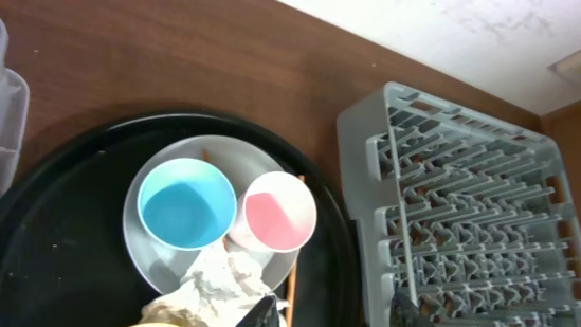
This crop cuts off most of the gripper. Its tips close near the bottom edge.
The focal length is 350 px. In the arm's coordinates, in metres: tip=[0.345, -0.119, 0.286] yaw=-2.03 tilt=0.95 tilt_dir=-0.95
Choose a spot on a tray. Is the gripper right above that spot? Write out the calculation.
Tray: pixel (61, 213)
Where the gripper would land: (172, 311)
Gap right in the image ≈ -0.099 m
Gap up in the image ≈ 0.081 m
Image right, in the arm's axes = (cos(yaw), sin(yaw)) = (cos(-2.03), sin(-2.03)) = (-0.443, -0.896)
Image up, in the arm's axes = (-sin(yaw), cos(yaw)) = (0.896, -0.443)
Move = gap right · image right + gap up · image up = -0.099 · (-0.443, -0.896) + 0.081 · (0.896, -0.443) = (0.116, 0.053) m
Goal = tip + move = (0.345, -0.119) + (0.116, 0.053) = (0.461, -0.066) m
Distance to move = √(0.116² + 0.053²) = 0.128 m
Lined up (within 0.02 m)? 0.128 ≥ 0.02, so no
